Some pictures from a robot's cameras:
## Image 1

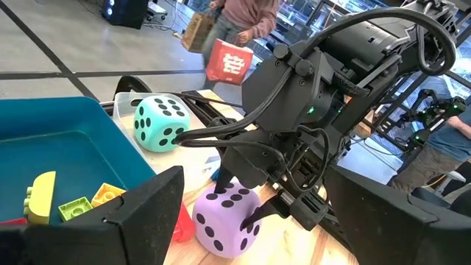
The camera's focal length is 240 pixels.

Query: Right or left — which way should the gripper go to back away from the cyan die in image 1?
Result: right
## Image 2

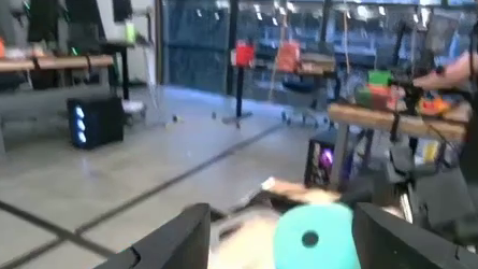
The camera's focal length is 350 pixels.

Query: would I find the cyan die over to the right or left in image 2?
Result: right
